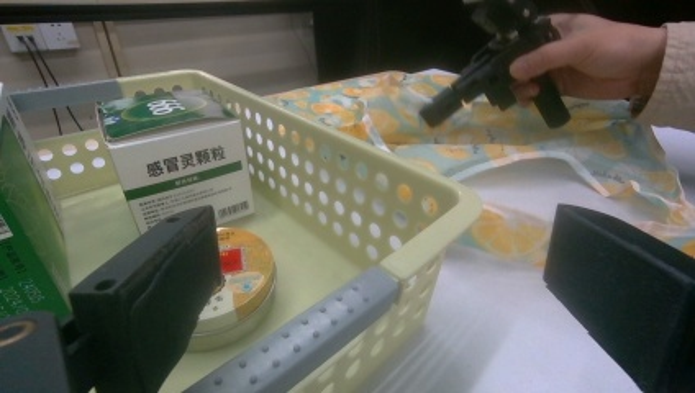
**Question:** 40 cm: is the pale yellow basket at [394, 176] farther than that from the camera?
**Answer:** No

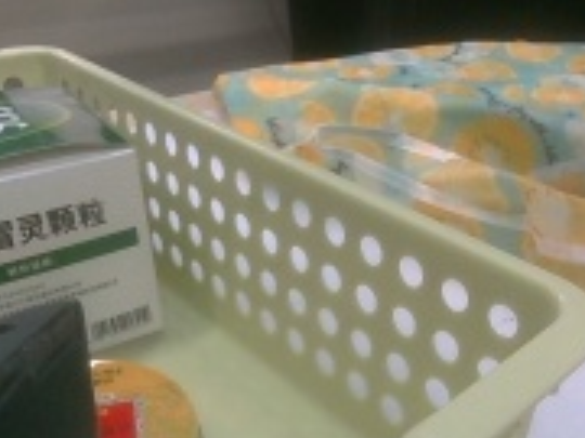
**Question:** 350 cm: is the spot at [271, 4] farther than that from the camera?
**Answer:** No

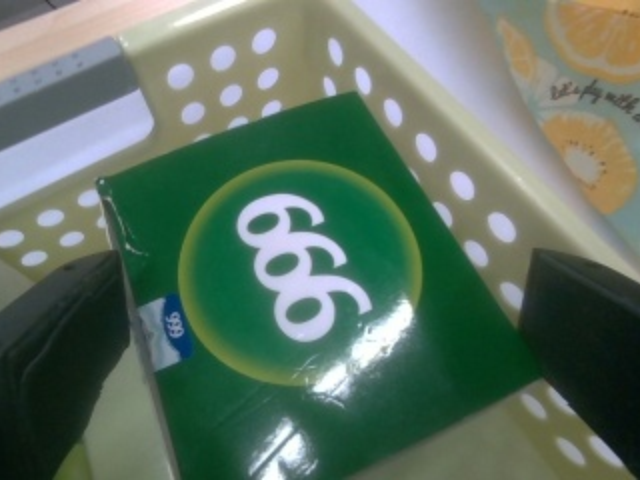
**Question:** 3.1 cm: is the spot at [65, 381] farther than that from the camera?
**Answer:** Yes

